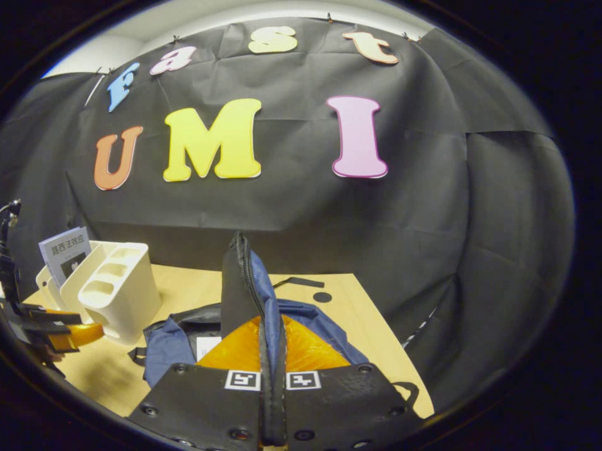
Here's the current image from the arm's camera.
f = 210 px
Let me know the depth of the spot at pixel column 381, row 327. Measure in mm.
432 mm
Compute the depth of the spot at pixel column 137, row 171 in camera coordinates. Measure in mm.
588 mm
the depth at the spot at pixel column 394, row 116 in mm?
517 mm
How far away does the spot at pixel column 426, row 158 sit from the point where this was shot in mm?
543 mm
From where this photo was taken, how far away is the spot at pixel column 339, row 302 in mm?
548 mm
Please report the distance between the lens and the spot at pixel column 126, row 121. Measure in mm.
539 mm
